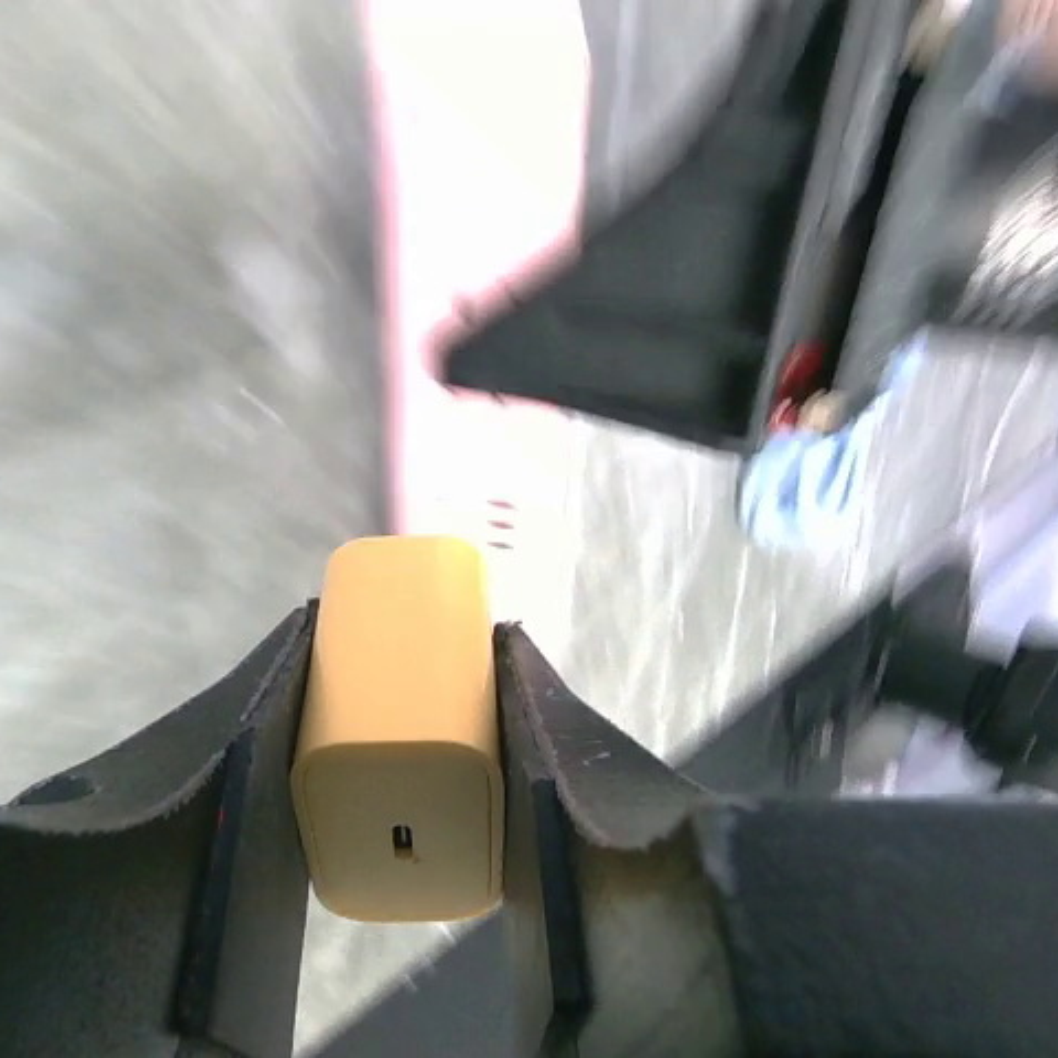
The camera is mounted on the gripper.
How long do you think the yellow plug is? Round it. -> 2 inches.
